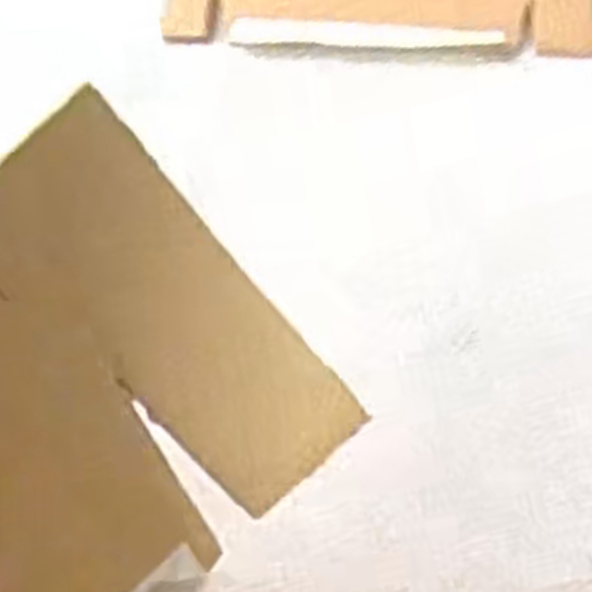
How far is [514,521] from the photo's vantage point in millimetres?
368

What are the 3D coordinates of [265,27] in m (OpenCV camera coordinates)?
(-0.013, -0.121, 0.538)

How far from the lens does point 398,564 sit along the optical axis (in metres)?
0.365

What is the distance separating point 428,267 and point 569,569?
13.7 centimetres

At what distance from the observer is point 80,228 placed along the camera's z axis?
17.7cm

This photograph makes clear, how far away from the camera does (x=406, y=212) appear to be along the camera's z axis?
0.465m

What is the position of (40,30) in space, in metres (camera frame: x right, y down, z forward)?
(-0.116, -0.121, 0.549)

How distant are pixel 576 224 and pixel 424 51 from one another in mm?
116

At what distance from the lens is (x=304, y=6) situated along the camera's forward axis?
0.544m

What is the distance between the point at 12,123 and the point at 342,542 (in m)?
0.251

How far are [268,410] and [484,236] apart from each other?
0.919ft

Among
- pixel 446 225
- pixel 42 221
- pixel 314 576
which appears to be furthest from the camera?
pixel 446 225

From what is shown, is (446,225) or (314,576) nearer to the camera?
(314,576)

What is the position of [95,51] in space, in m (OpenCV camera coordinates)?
(-0.090, -0.109, 0.537)

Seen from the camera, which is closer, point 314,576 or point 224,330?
point 224,330

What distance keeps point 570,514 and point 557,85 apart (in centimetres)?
21.5

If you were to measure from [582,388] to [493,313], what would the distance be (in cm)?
4.8

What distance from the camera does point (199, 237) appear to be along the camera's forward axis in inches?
7.24

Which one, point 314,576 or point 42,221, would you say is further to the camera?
point 314,576

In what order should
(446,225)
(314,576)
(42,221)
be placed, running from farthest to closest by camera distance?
(446,225)
(314,576)
(42,221)

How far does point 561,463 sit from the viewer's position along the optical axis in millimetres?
380

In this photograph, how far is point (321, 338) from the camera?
1.376 ft

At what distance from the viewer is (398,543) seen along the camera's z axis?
368 millimetres
